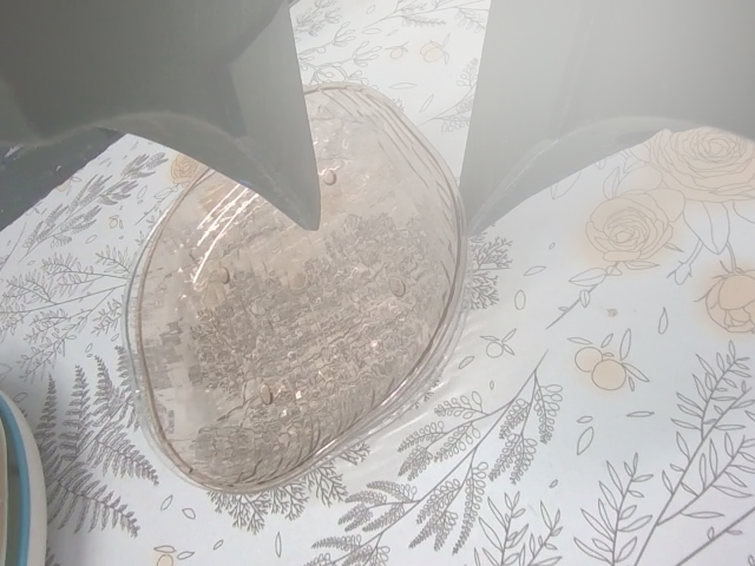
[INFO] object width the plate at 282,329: 6.3 inches
